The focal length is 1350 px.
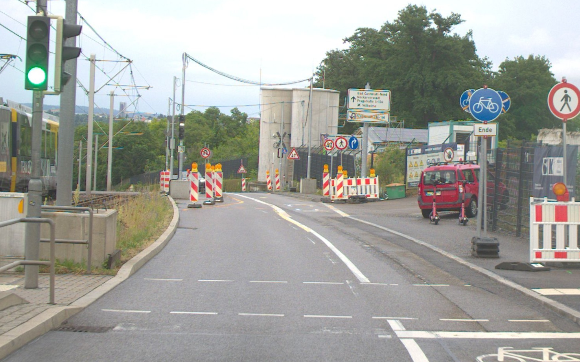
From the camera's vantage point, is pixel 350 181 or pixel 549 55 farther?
pixel 350 181

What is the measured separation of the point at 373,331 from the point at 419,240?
15546mm

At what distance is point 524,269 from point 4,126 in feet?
88.0

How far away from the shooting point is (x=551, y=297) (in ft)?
52.5

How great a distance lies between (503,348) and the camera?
11.6 metres

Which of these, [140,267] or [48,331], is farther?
[140,267]

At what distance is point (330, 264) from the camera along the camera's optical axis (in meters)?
21.4

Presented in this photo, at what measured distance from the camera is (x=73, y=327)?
1258 cm

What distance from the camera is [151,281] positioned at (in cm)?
1770

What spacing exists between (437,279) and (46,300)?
644 cm

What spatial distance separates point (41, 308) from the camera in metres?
13.2

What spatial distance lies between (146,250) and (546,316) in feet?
31.9

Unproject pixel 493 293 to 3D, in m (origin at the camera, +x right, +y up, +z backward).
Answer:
(2.60, -1.42, -17.11)

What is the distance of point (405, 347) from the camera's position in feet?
38.1

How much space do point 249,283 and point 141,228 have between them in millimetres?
8201

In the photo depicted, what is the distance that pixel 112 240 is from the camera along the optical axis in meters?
18.9

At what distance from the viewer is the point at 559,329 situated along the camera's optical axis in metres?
13.2

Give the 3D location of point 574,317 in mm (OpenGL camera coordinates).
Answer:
(3031, -1442, -14286)

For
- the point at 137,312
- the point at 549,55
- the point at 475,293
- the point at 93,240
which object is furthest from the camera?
the point at 549,55

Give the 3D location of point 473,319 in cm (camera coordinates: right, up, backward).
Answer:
(193, -145, -1409)

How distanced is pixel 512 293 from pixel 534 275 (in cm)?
305

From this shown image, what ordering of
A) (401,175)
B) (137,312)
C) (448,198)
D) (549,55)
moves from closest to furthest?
(137,312) → (549,55) → (448,198) → (401,175)

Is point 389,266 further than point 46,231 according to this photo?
Yes
